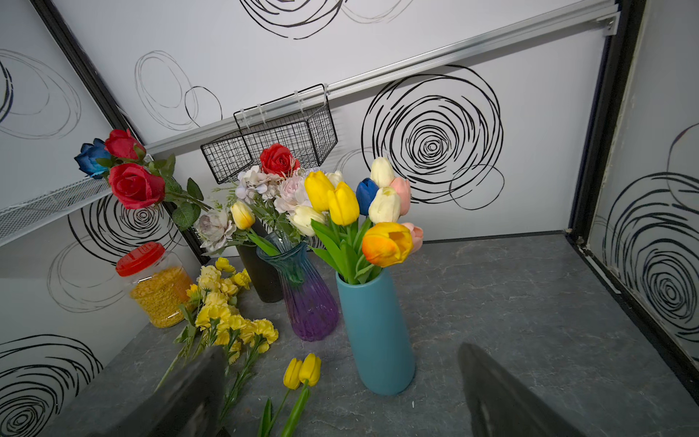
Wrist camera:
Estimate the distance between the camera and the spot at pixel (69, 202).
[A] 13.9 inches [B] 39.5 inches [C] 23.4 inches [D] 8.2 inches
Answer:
C
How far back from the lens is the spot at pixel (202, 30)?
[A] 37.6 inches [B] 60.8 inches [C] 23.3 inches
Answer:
C
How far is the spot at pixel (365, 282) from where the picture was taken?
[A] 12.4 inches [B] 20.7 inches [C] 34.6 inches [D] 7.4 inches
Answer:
A
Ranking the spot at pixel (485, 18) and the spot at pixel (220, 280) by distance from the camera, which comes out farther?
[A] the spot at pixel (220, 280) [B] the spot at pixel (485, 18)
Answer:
A
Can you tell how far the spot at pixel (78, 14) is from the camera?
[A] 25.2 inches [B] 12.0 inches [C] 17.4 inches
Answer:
A
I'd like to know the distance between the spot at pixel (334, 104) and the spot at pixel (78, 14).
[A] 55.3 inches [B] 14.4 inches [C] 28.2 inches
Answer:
C
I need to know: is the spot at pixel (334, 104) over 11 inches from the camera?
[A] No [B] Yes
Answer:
B
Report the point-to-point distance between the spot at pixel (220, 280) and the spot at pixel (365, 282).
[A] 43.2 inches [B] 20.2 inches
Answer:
B
